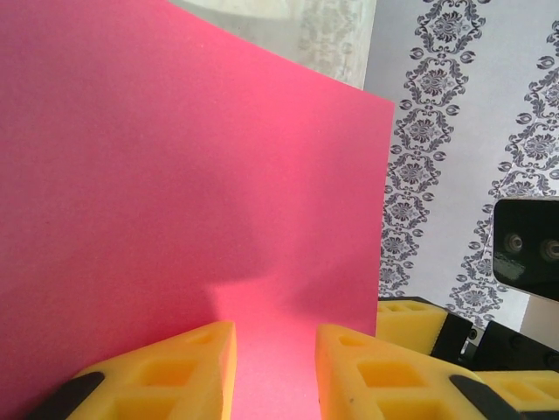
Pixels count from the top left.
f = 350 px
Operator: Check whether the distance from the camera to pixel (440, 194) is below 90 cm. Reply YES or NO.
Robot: YES
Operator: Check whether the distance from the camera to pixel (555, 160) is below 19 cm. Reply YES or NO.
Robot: NO
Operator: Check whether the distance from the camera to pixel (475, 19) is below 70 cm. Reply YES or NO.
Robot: YES
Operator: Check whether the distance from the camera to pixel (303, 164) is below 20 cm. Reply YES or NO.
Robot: YES
